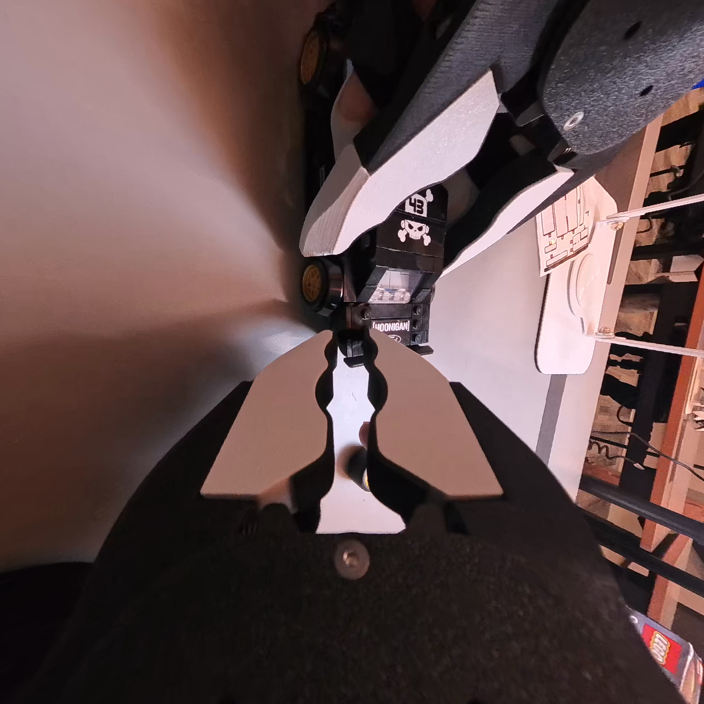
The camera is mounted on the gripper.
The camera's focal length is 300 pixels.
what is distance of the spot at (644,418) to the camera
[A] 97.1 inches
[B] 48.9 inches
B
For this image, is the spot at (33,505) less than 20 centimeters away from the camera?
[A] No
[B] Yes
B
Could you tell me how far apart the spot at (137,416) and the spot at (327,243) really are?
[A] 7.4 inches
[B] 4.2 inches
B
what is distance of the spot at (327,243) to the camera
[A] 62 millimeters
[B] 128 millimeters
B
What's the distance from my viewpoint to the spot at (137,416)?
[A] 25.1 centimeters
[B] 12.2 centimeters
B
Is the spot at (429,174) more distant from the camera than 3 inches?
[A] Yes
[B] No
A
